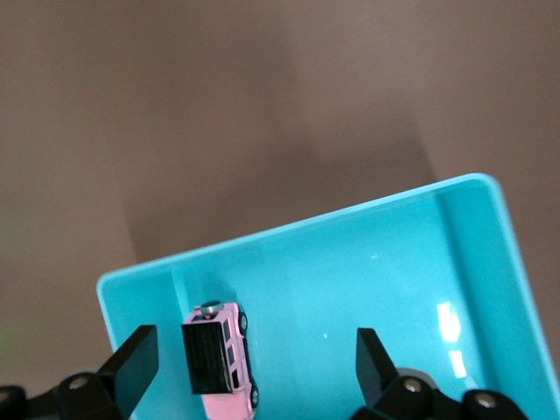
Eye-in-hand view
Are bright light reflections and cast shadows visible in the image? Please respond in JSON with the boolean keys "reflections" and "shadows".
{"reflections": true, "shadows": true}
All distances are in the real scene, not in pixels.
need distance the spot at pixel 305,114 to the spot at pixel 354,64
68 millimeters.
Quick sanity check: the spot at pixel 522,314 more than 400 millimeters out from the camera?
No.
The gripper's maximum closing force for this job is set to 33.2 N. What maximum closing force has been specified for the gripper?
The specified maximum closing force is 33.2 N.
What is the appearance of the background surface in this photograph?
A plain brown surface
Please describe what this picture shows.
The picture shows a pink toy vehicle with a black roof inside a turquoise bin, with two black gripper fingers at the lower edge of the view.
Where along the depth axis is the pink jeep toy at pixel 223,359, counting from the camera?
316 millimeters.
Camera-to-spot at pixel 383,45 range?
327 millimeters.
